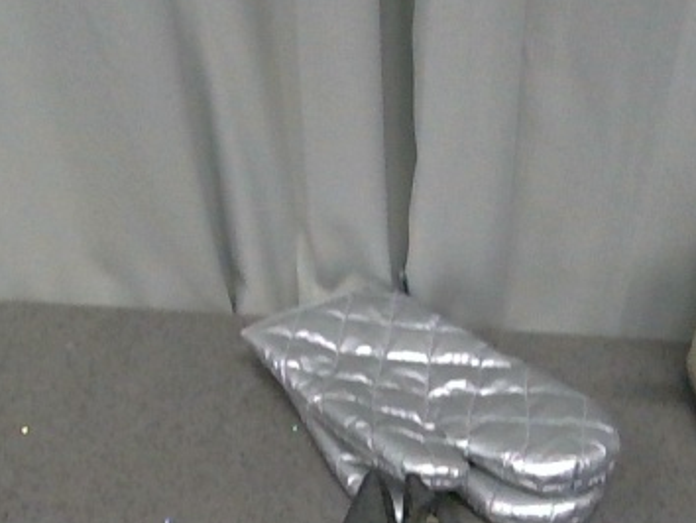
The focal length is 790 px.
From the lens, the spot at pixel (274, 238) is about 68.9 centimetres away.
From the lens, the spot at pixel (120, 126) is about 63.0 centimetres away.
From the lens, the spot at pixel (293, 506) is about 49.5 centimetres away.
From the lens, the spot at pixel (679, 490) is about 53.4 centimetres away.
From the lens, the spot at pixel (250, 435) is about 55.9 centimetres away.
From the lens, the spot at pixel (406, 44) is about 61.1 centimetres away.
